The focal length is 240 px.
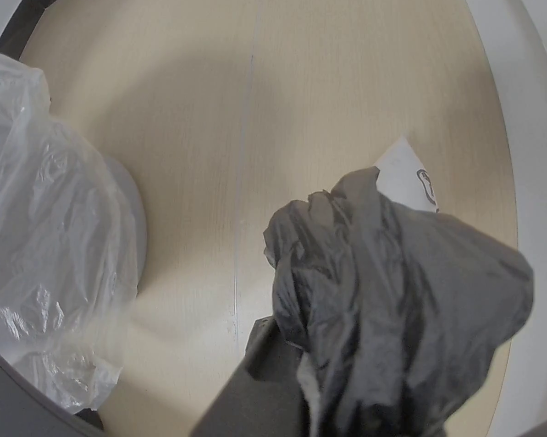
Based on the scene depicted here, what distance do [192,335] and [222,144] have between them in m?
0.19

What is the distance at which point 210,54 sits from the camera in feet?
0.76

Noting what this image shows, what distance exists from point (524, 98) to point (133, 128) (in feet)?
1.33

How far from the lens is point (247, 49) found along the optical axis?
0.718ft

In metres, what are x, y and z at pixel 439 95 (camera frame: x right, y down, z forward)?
(0.156, -0.111, 0.169)

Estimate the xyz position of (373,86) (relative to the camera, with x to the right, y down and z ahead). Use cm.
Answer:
(9.3, -12.2, 18.6)

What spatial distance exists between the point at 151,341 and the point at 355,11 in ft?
1.41

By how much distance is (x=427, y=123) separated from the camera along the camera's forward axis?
174 millimetres

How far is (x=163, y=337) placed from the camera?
243 mm

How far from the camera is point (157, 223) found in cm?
24.5

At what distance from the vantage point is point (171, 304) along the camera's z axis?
0.24 meters

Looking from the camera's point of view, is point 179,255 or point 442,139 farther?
point 179,255

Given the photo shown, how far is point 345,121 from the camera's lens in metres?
0.19

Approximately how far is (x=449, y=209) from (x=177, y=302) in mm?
271

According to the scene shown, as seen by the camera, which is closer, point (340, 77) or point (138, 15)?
point (340, 77)

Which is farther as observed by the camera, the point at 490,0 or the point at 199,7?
the point at 199,7

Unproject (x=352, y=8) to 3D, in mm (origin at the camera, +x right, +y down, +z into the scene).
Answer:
(82, -231, 188)

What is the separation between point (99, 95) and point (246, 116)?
0.24 meters

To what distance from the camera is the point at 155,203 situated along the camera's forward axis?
0.24 m

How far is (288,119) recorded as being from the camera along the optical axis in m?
0.21

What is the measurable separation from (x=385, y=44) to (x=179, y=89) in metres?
0.23
